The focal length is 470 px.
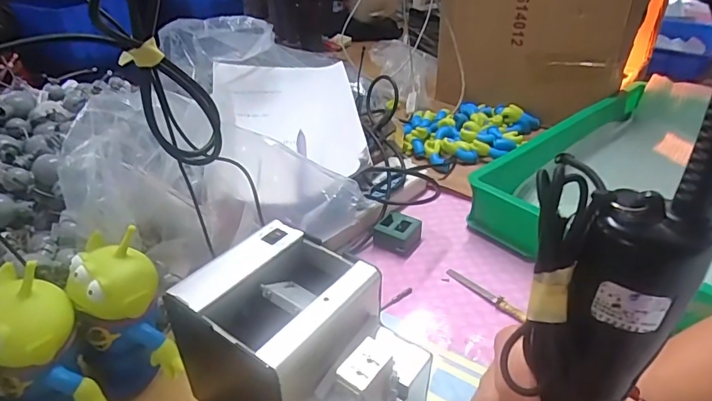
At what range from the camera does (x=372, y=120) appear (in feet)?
2.82

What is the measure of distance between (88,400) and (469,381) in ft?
1.15

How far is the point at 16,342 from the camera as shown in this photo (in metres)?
0.38

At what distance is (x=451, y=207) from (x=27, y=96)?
25.29 inches

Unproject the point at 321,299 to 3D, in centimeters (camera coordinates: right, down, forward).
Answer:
(-2.7, 7.7, 36.1)

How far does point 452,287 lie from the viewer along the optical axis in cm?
57.5

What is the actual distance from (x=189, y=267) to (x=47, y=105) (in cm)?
32.1

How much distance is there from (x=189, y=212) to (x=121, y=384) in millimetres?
182

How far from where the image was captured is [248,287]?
0.39 m

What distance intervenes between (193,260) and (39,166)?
0.22 meters

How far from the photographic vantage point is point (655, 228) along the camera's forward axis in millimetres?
149

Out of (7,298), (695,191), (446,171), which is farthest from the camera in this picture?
(446,171)

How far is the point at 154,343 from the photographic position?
439mm

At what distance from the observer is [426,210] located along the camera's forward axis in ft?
2.35

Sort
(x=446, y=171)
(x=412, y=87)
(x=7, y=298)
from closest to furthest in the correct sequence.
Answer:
1. (x=7, y=298)
2. (x=446, y=171)
3. (x=412, y=87)

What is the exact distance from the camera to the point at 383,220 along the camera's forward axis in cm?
65.1

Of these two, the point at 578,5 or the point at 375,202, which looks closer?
the point at 375,202

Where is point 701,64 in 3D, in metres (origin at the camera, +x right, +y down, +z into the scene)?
(0.982, -0.386, 1.329)

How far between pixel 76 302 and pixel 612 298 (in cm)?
43.7

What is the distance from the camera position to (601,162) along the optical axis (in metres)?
0.91

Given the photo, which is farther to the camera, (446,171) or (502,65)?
(502,65)

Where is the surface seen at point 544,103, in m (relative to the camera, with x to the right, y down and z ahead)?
(0.394, -0.203, 0.975)

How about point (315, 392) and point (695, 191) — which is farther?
point (315, 392)
